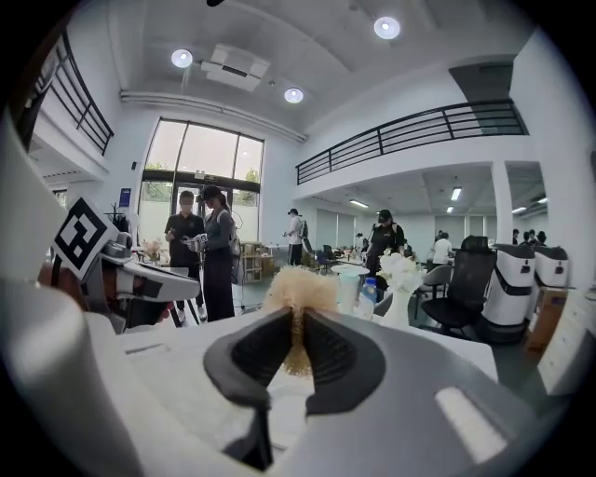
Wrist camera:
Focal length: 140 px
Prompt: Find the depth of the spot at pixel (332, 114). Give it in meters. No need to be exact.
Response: About 3.64 m.

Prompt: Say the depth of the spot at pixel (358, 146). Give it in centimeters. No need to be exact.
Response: About 319 cm.

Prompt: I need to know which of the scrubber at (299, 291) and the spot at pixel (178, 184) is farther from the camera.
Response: The spot at pixel (178, 184).

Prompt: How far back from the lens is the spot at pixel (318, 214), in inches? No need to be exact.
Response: About 228 in.

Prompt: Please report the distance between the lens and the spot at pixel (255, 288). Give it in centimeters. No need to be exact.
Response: About 282 cm.

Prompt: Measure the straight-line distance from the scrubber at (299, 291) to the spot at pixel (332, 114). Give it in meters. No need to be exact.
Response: About 5.51 m.

